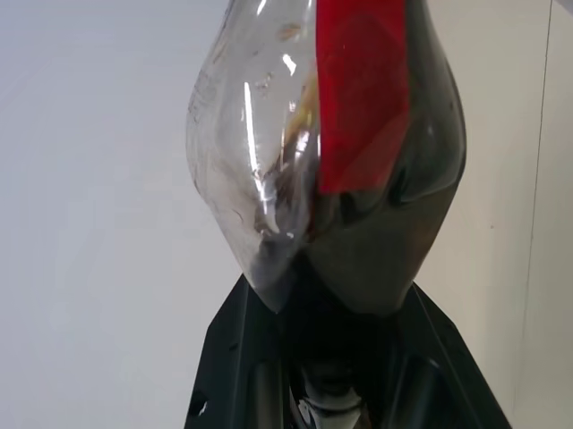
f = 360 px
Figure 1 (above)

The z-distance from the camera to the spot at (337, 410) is 2.9 inches.
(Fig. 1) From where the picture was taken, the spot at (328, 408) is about 2.9 inches away.
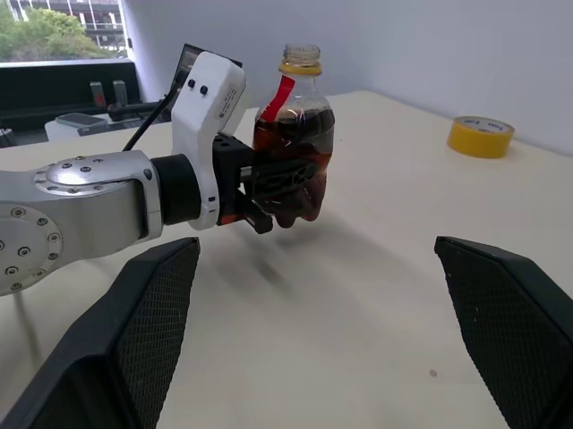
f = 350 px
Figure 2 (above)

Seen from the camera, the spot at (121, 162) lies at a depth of 9.2 inches.
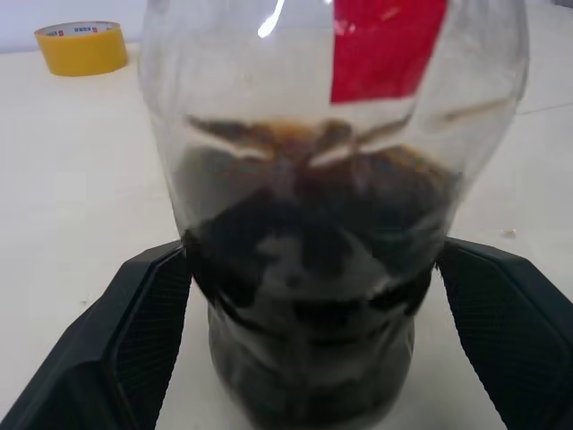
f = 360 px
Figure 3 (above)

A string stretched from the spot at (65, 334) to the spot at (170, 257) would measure 1.1 inches.
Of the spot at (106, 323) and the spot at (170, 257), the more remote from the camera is the spot at (170, 257).
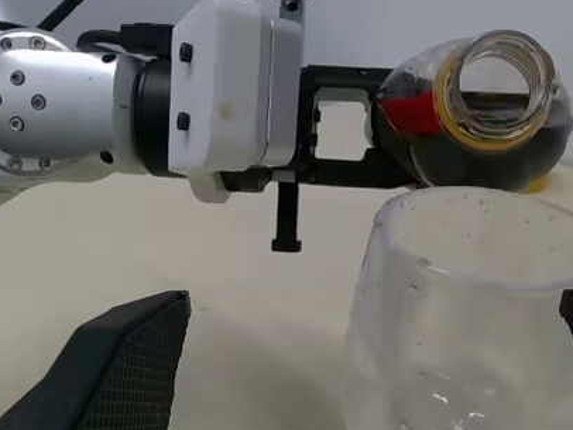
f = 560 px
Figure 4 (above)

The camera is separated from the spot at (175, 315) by 3.8 inches.
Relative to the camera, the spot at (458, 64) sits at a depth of 7.3 inches.
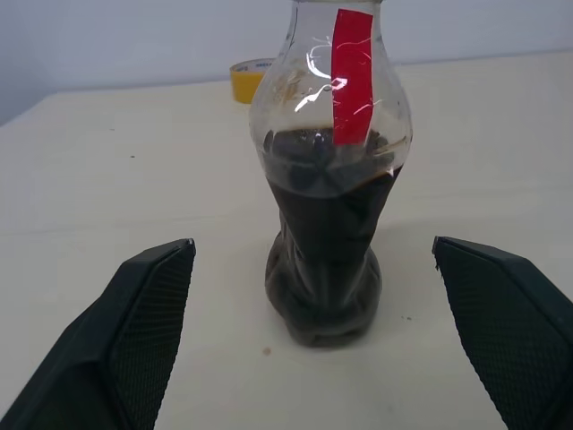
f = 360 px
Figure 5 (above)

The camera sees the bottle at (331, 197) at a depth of 4.2 inches.
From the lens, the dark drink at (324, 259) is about 5.0 inches away.
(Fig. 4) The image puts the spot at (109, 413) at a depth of 2.7 inches.
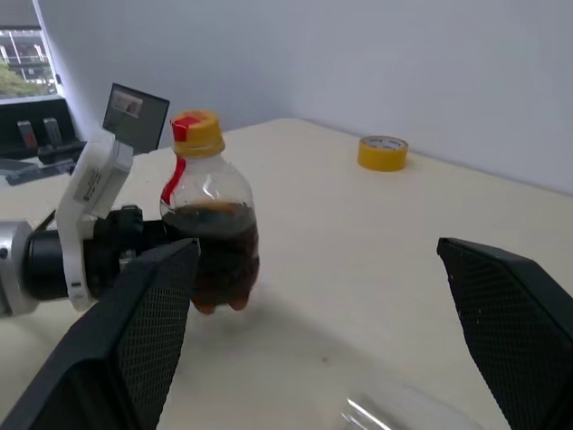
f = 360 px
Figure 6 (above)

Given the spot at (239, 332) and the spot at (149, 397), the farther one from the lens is the spot at (239, 332).
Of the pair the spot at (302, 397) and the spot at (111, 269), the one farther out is the spot at (302, 397).
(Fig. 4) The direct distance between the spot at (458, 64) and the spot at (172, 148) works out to 4.2 inches.
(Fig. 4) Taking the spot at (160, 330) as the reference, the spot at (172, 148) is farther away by 4.8 inches.
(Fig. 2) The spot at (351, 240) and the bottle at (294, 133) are 5.4 inches apart.
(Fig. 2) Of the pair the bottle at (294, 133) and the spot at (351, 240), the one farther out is the spot at (351, 240).
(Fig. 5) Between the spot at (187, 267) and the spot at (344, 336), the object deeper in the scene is the spot at (344, 336).
